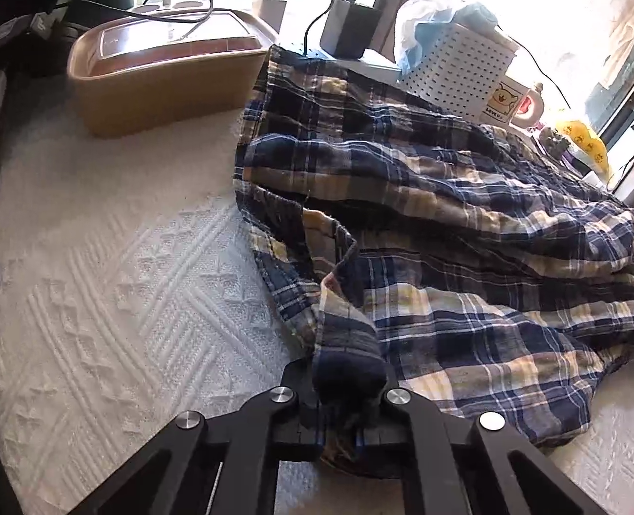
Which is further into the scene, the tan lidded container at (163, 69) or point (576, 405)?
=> the tan lidded container at (163, 69)
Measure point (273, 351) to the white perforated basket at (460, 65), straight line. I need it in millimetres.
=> about 315 mm
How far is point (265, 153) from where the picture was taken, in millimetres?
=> about 135 mm
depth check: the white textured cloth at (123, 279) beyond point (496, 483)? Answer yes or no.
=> yes
